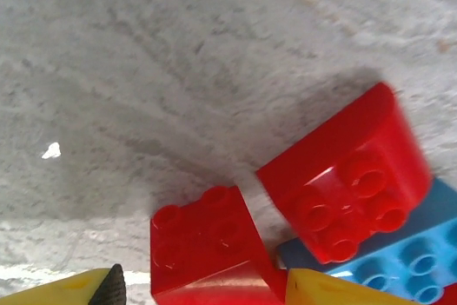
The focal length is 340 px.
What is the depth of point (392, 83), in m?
0.103
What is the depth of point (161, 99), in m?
0.096
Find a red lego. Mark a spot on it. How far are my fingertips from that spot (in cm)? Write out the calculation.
Where the fingertips would meet: at (201, 285), depth ≈ 9.3 cm
Red lego: at (347, 182), depth ≈ 9.2 cm
Ahead = object depth - fingertip depth = 9.2 - 9.3 = -0.1 cm
Right of the fingertips ≈ 4.0 cm
Down from the fingertips ≈ -2.8 cm
Distance = √(ahead² + right² + down²) = √((-0.1)² + 4.0² + (-2.8)²) = 4.9 cm
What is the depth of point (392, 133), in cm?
9.1
